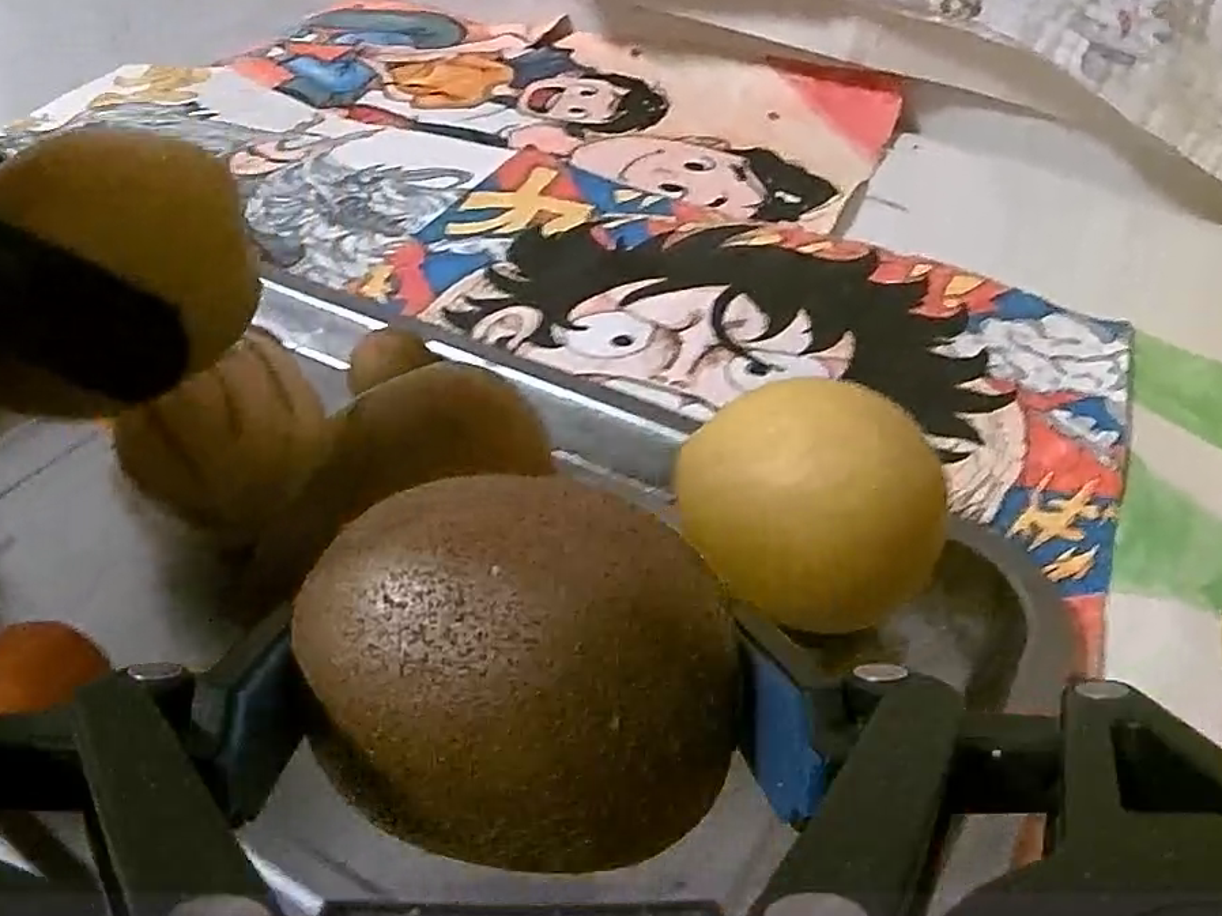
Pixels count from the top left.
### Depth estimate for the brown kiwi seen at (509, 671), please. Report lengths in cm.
11.0

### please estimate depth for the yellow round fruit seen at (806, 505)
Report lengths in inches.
7.9

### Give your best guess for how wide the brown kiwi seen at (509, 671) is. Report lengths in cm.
5.3

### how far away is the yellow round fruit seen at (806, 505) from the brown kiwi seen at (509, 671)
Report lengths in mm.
108

